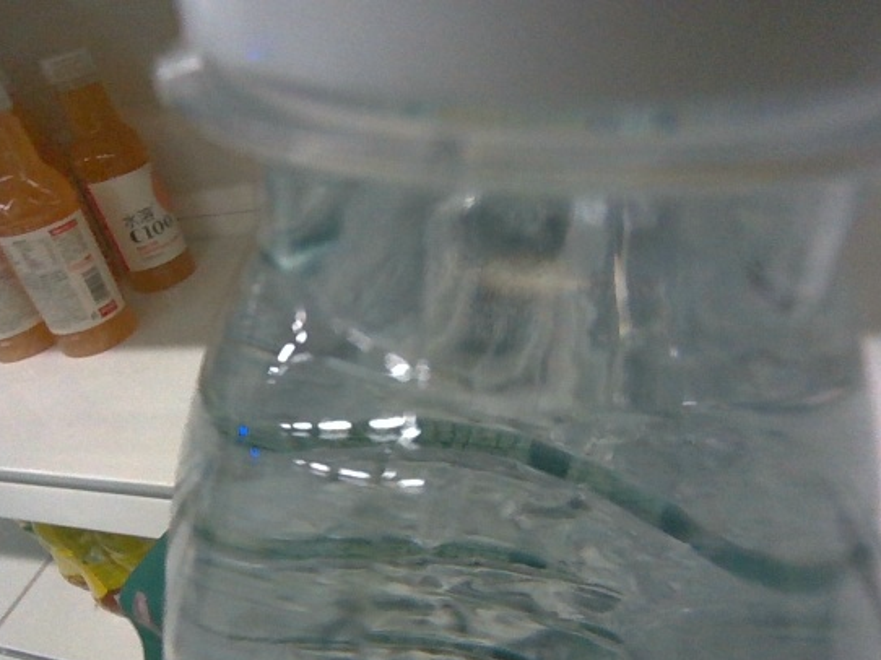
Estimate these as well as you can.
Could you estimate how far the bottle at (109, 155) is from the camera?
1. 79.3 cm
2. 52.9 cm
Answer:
2
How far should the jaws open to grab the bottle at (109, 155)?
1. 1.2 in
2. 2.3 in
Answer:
2
